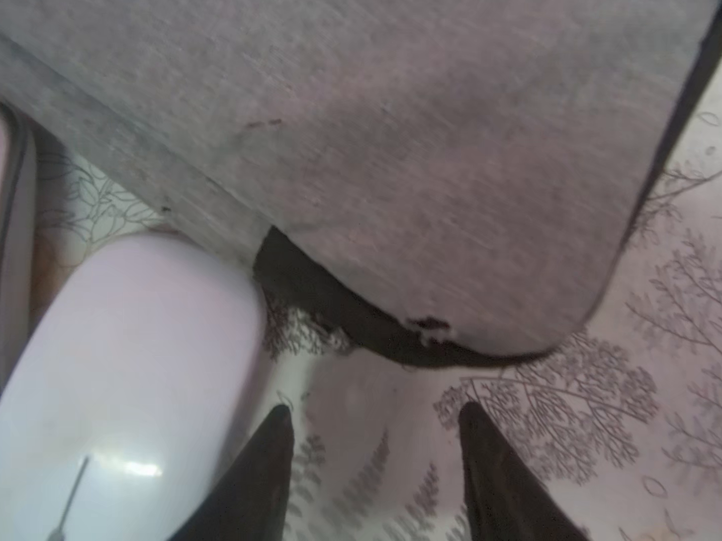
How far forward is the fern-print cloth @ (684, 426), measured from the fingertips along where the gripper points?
~0.016 m.
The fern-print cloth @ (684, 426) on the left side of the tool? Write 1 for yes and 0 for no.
0
